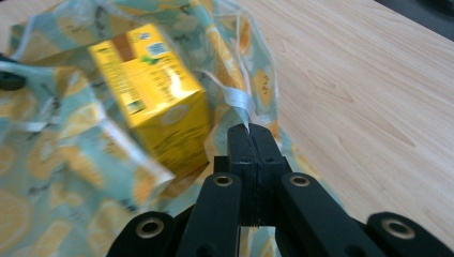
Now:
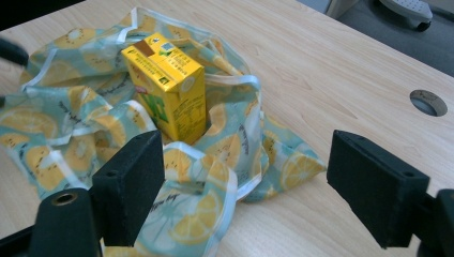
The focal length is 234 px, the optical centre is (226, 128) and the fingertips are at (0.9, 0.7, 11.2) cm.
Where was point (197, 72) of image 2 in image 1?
[192, 98]
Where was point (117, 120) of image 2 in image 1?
[85, 156]
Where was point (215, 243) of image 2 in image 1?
out of view
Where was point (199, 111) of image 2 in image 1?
[199, 143]
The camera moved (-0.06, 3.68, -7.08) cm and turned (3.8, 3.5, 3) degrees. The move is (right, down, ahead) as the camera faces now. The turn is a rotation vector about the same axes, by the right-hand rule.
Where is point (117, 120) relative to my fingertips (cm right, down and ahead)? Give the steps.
Same point in image 1: (85, 156)
Lens distortion: small
With the camera's turn undone = (85, 156) rotated by (-3.8, -3.5, -3) degrees = (65, 182)
Disparity in y = 182 − 120 = 62 px
Pixels from centre = 182 − 128 = 54 px
Depth = (focal length × move down − pixels from centre × move ahead) / disparity = (234 × 3.68 − 54 × (-7.08)) / 62 = (861.12 − (-382.32)) / 62 = 1243.44 / 62 = 20.1 cm
Right of the camera = (x − centre x) × depth / focal length = (117 − 226) × 20.1 / 234 = -9.4 cm
Down from the camera = (y − centre y) × depth / focal length = (120 − 128) × 20.1 / 234 = -0.7 cm
Offset = (right, down, depth) − fingertips = (-9.4, -0.7, 20.1) − (0.9, 0.7, 11.2) = (-10.3, -1.4, 8.9) cm
Would closing now pinch that exact spot? no
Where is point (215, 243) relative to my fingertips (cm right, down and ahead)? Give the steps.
Same point in image 1: out of view, so can't triangulate
Depth by eye ≈ 13.1 cm
Right of the camera = (x − centre x) × depth / focal length = (215 − 226) × 13.1 / 234 = -0.6 cm
Down from the camera = (y − centre y) × depth / focal length = (243 − 128) × 13.1 / 234 = 6.4 cm
Offset = (right, down, depth) − fingertips = (-0.6, 6.4, 13.1) − (0.9, 0.7, 11.2) = (-1.5, 5.7, 1.9) cm
Would closing now pinch that exact spot? no
